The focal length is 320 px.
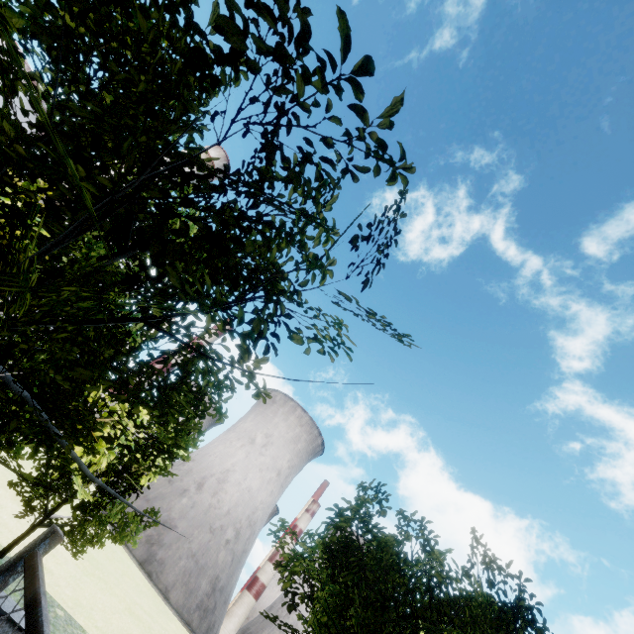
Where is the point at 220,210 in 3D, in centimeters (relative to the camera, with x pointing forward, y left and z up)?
(348, 106, 117)

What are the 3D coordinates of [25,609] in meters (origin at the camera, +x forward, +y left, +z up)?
(1.06, 0.97, -0.98)

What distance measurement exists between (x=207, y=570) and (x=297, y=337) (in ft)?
239

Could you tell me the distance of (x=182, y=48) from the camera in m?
2.69

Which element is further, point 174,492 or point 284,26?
point 174,492

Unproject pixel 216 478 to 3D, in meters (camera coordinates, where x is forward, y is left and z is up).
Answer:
(67.75, 21.49, -34.62)

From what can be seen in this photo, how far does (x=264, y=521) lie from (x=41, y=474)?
258 feet

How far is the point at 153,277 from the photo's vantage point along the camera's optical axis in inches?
163

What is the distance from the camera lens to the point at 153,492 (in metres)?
62.5

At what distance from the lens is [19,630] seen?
143 cm

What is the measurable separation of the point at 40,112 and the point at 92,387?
250cm

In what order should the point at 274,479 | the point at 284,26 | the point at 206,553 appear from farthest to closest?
1. the point at 274,479
2. the point at 206,553
3. the point at 284,26

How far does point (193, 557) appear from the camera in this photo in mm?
56688

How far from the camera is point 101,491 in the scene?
8.85 meters

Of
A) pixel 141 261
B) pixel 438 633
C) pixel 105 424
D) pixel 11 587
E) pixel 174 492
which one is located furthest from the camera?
pixel 174 492

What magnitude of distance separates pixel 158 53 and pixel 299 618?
563 inches

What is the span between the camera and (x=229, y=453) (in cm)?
7344

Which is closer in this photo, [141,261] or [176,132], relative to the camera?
[176,132]

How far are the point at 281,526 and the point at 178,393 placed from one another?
7.16m

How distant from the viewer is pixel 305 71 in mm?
2100

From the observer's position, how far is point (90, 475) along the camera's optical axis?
100.0 inches

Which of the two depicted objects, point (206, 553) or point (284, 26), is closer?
point (284, 26)

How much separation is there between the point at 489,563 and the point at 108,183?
10.3 meters
